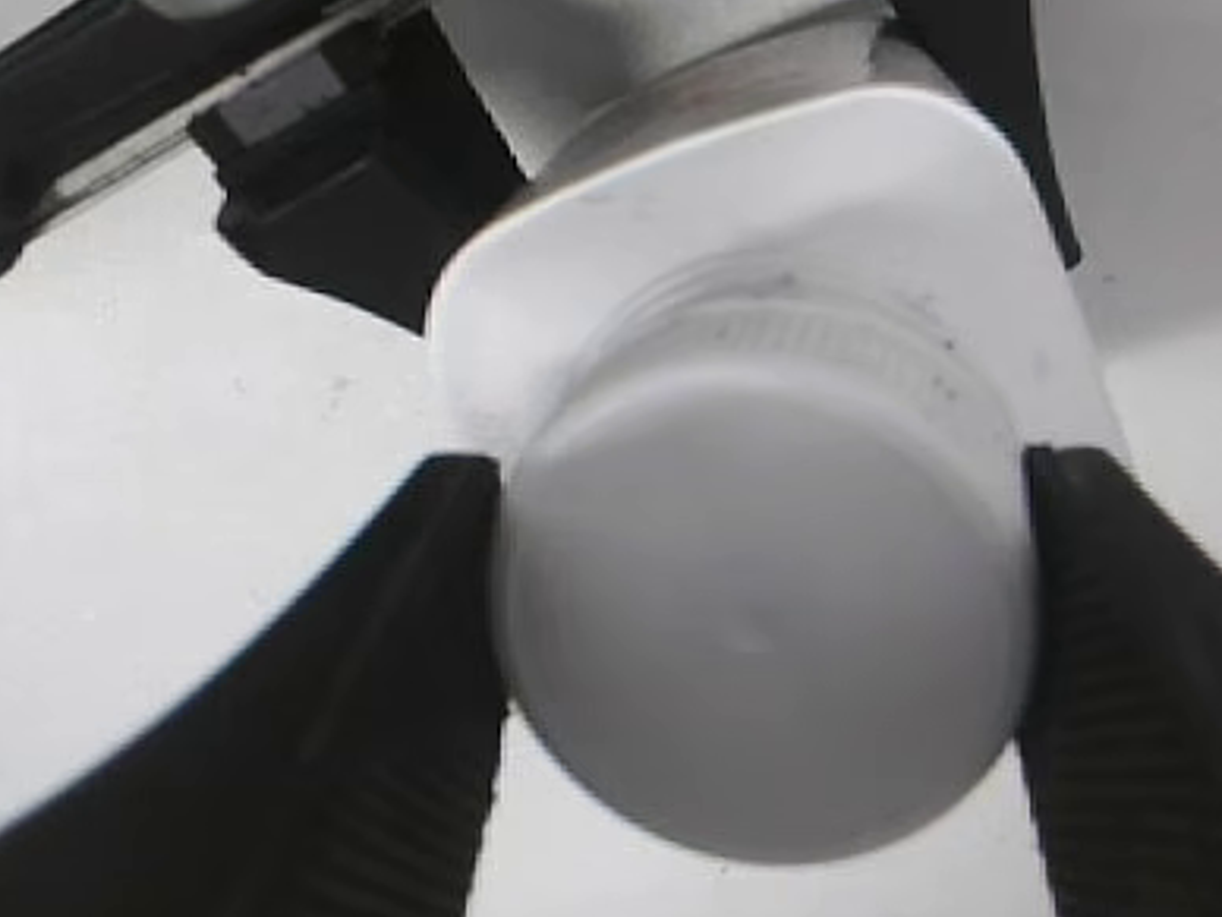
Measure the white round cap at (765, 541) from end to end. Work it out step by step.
Real span ≈ 3.9 cm
Endpoints: (765, 294), (765, 858)
Span in the image = 858 - 294 = 564 px
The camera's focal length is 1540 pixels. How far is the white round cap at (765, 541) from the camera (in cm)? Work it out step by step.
Depth = focal length · real span / span in the image = 1540 · 3.9 / 564 = 10.6 cm
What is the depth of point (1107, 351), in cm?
23.5
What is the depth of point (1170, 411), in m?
0.236
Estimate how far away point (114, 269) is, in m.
0.245
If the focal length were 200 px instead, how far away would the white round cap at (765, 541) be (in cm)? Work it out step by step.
Depth = focal length · real span / span in the image = 200 · 3.9 / 564 = 1.4 cm
